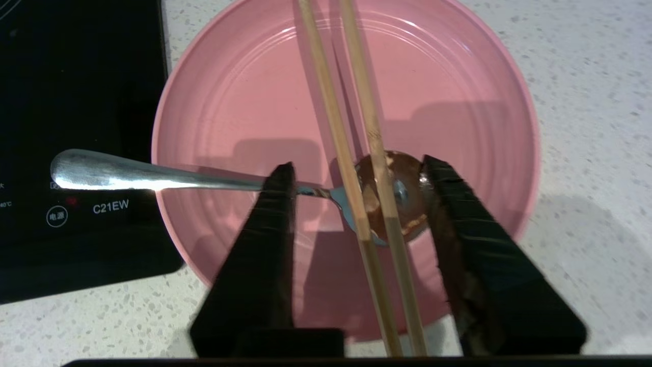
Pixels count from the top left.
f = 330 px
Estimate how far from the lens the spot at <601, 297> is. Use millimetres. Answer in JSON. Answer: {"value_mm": 200}
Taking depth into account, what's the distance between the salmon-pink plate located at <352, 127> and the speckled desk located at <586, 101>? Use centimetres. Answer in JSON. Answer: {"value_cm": 16.6}
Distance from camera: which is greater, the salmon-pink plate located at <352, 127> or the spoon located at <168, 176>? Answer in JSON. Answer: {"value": "salmon-pink plate"}
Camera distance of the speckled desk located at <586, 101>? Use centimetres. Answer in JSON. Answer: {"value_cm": 22.6}
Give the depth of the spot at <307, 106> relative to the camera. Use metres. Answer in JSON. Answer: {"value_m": 0.212}
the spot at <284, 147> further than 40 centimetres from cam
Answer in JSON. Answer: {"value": false}
